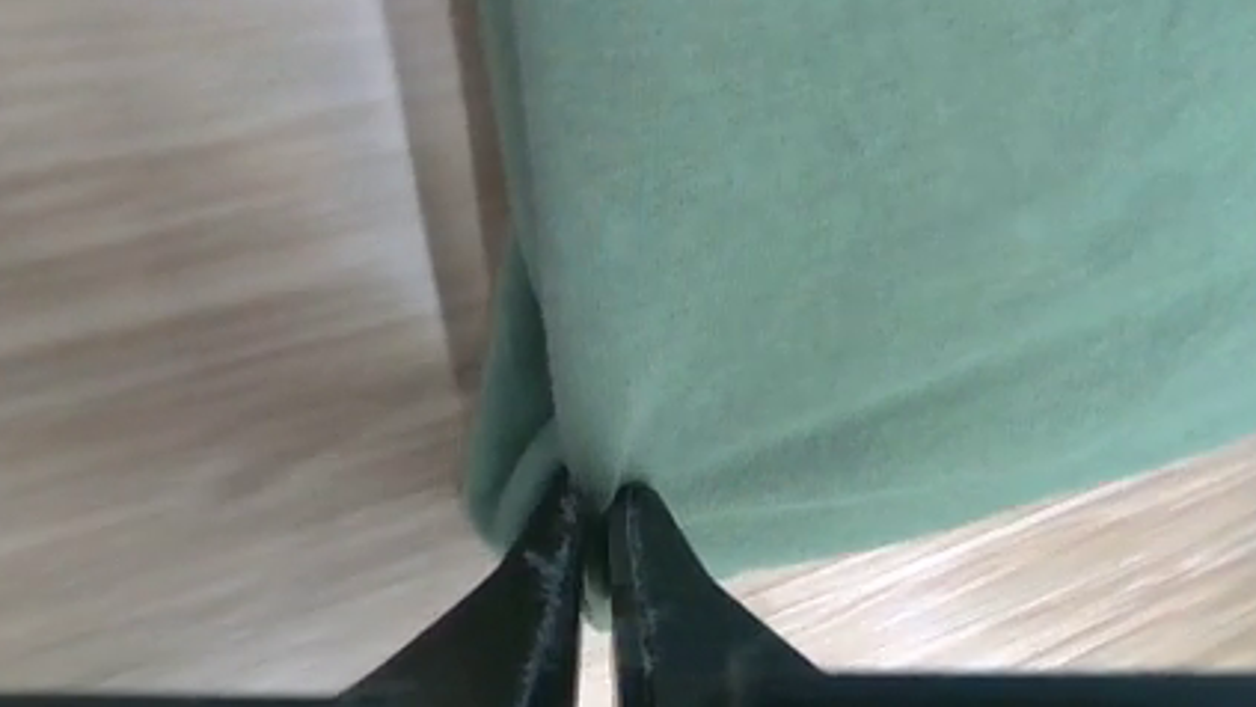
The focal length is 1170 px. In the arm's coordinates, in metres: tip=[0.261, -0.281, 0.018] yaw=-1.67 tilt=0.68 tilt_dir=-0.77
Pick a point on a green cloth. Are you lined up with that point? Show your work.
Green cloth: pixel (1034, 72)
Going straight down, the gripper lands at: (572, 485)
Error right in the picture ≈ 0.071 m
Error up in the picture ≈ 0.051 m
Picture right, in the arm's axes = (cos(yaw), sin(yaw)) = (cos(-1.67), sin(-1.67)) = (-0.099, -0.995)
Picture up, in the arm's axes = (-sin(yaw), cos(yaw)) = (0.995, -0.099)
Move = error right × picture right + error up × picture up = 0.071 × (-0.099, -0.995) + 0.051 × (0.995, -0.099) = (0.044, -0.076) m
Target = tip + move = (0.261, -0.281) + (0.044, -0.076) = (0.305, -0.357) m
Length of the move = √(0.044² + (-0.076)²) = 0.088 m
Lined up (within 0.02 m)? 0.088 ≥ 0.02, so no
